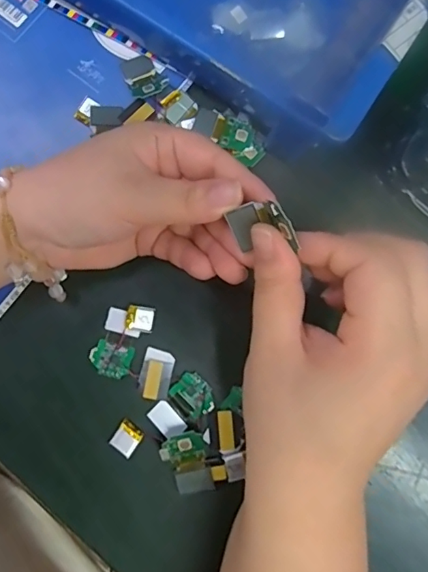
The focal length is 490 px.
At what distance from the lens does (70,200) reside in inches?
8.75

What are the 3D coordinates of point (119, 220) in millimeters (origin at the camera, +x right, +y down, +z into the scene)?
(-45, -32, 223)

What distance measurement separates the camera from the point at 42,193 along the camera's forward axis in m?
0.227

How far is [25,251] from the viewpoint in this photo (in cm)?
24.3

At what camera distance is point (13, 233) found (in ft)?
0.768

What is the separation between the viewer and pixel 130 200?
215 millimetres

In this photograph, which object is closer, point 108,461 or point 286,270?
point 286,270

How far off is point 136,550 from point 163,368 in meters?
0.103

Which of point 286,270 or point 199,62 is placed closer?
point 286,270

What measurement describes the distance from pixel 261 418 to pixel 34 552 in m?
0.176

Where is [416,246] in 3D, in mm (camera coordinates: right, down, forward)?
(83, -19, 211)

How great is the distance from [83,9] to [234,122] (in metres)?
0.134

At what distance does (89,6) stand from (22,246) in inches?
7.15

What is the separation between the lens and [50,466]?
0.314 m

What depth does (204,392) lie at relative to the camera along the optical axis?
1.015ft

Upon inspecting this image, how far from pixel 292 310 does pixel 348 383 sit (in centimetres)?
3.5

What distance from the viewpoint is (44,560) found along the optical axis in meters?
0.313

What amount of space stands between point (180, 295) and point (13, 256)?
0.105m

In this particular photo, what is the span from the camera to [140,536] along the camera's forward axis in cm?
31.8

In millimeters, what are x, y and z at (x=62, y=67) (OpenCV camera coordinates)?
(-105, -150, 303)
